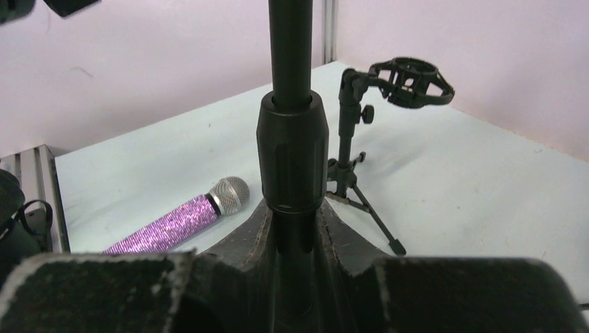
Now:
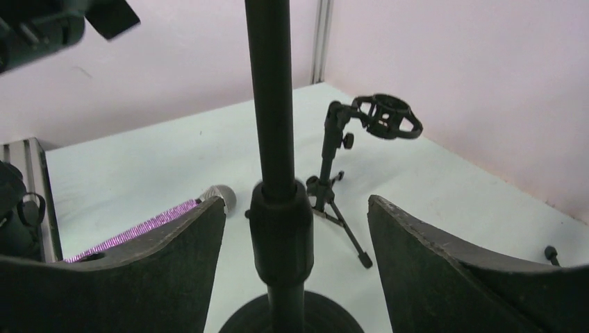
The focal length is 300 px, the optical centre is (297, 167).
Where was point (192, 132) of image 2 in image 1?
[201, 125]
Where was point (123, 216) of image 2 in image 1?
[132, 217]
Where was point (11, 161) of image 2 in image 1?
[21, 170]
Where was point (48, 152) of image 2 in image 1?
[57, 158]
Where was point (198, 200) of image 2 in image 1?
[208, 196]
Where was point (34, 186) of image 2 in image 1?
[44, 193]
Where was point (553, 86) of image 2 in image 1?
out of view
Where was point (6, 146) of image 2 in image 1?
[17, 155]
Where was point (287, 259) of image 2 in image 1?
moved
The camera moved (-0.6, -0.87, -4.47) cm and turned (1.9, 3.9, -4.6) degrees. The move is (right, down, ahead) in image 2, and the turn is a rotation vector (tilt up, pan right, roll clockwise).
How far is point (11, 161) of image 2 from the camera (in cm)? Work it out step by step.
Same point in image 1: (21, 170)
Lens distortion: small
Corrected for the turn = (21, 170) rotated by (-1.9, -3.9, 4.6) degrees = (-19, 156)
Shift in x = -19 − 11 = -30 px
Pixels from centre = -19 − 297 = -316 px
Depth = (focal length × move right − pixels from centre × move ahead) / shift = (300 × (-0.6) − (-316) × (-4.47)) / (-30) = (-180 − 1412.52) / (-30) = -1592.52 / (-30) = 53.1 cm
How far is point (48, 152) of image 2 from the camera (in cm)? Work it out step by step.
Same point in image 1: (57, 158)
Lens distortion: small
Corrected for the turn = (57, 158) rotated by (-1.9, -3.9, 4.6) degrees = (23, 147)
Shift in x = 23 − 48 = -25 px
Pixels from centre = 23 − 297 = -274 px
Depth = (focal length × move right − pixels from centre × move ahead) / shift = (300 × (-0.6) − (-274) × (-4.47)) / (-25) = (-180 − 1224.78) / (-25) = -1404.78 / (-25) = 56.2 cm
